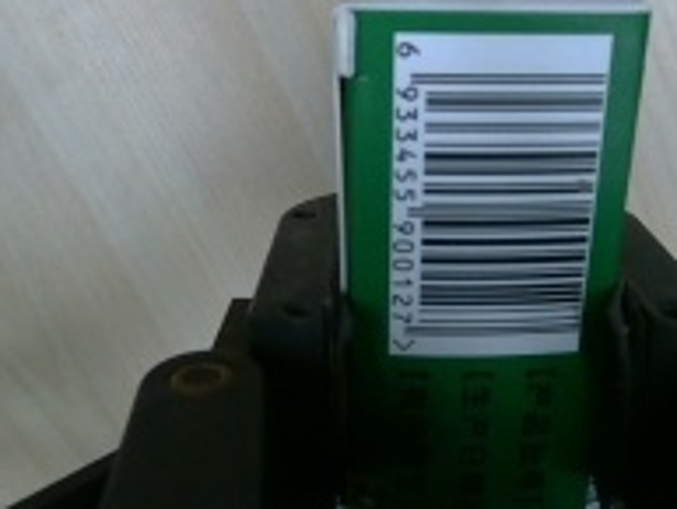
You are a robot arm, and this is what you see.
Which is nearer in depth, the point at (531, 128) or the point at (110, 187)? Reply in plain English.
Of the point at (110, 187) and the point at (531, 128), the one nearer the lens is the point at (531, 128).
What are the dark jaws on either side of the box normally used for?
Gripping and holding objects.
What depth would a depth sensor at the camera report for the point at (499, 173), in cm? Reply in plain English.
The camera sees the point at (499, 173) at a depth of 7.6 cm.
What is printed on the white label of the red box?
The box is green, not red, and its white label has a barcode with numbers.
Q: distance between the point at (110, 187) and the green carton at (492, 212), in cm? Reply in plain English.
The 3D distance between the point at (110, 187) and the green carton at (492, 212) comes to 21.7 cm.
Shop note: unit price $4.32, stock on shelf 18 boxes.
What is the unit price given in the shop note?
The unit price is $4.32.
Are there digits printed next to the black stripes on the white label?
Yes, there are.
